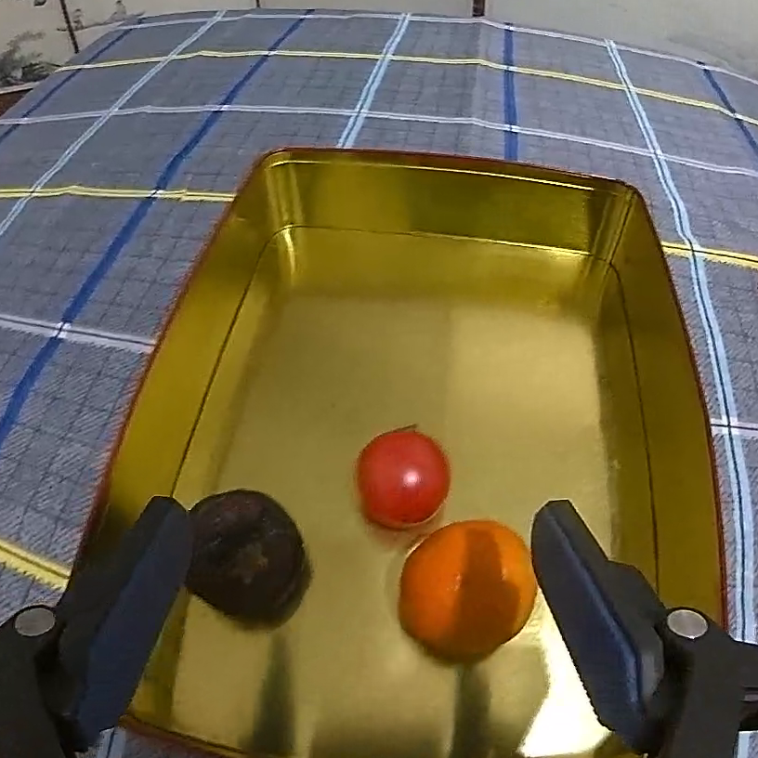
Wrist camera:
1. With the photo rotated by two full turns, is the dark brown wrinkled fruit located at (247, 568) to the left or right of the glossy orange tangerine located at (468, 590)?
left
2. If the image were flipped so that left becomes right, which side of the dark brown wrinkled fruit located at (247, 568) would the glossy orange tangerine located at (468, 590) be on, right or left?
left
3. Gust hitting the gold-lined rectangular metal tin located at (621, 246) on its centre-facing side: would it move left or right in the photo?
right
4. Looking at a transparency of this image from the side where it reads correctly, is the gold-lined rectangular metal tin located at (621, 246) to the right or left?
right
